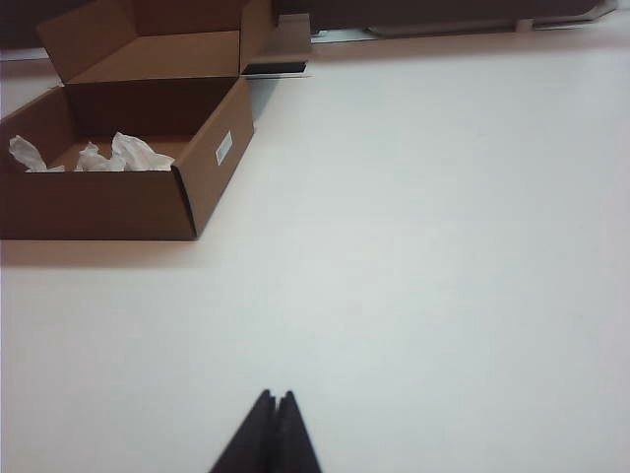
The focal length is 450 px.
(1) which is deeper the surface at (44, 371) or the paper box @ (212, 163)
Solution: the paper box @ (212, 163)
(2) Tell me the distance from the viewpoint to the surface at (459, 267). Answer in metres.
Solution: about 0.292 m
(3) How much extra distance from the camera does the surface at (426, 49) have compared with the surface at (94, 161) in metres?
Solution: about 0.304 m
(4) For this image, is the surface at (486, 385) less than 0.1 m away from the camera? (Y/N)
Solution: N
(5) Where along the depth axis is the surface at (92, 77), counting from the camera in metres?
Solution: about 0.482 m
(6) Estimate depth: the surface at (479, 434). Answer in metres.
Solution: about 0.206 m
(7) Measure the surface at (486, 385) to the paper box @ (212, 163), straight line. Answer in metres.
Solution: about 0.255 m
